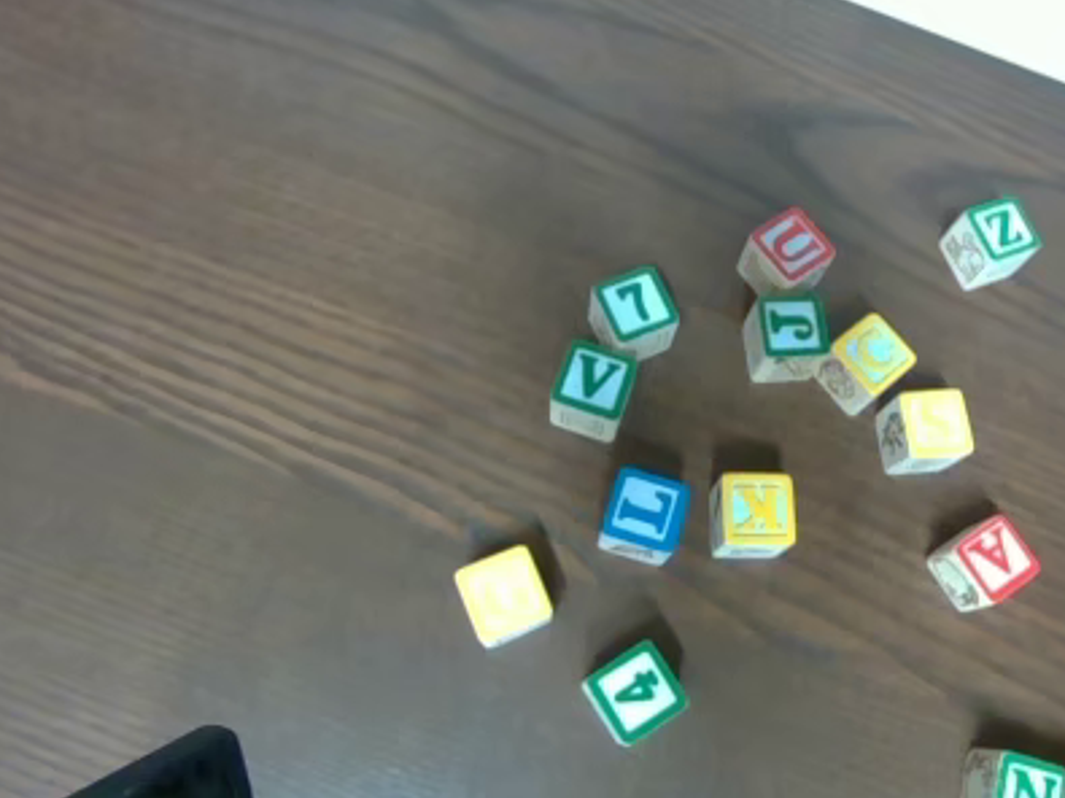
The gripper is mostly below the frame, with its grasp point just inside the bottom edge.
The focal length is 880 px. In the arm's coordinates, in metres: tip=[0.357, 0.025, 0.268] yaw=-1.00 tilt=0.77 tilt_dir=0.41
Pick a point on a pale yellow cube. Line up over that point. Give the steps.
Pale yellow cube: pixel (923, 432)
Spot straight below the gripper: (554, 752)
Offset right in the image ≈ 0.152 m
Offset up in the image ≈ 0.134 m
Image right, in the arm's axes = (cos(yaw), sin(yaw)) = (cos(-1.00), sin(-1.00)) = (0.540, -0.841)
Image up, in the arm's axes = (-sin(yaw), cos(yaw)) = (0.841, 0.540)
Move = offset right × image right + offset up × image up = 0.152 × (0.540, -0.841) + 0.134 × (0.841, 0.540) = (0.195, -0.055) m
Target = tip + move = (0.357, 0.025) + (0.195, -0.055) = (0.552, -0.030) m
Distance to move = √(0.195² + (-0.055)²) = 0.203 m
Already lined up (within 0.02 m)? 0.203 ≥ 0.02, so no
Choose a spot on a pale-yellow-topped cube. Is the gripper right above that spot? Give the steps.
Pale-yellow-topped cube: pixel (505, 594)
Spot straight below the gripper: (554, 752)
Offset right in the image ≈ -0.023 m
Offset up in the image ≈ 0.059 m
Image right, in the arm's axes = (cos(yaw), sin(yaw)) = (cos(-1.00), sin(-1.00)) = (0.540, -0.841)
Image up, in the arm's axes = (-sin(yaw), cos(yaw)) = (0.841, 0.540)
Move = offset right × image right + offset up × image up = -0.023 × (0.540, -0.841) + 0.059 × (0.841, 0.540) = (0.037, 0.051) m
Target = tip + move = (0.357, 0.025) + (0.037, 0.051) = (0.394, 0.076) m
Distance to move = √(0.037² + 0.051²) = 0.063 m
Lined up (within 0.02 m)? 0.063 ≥ 0.02, so no
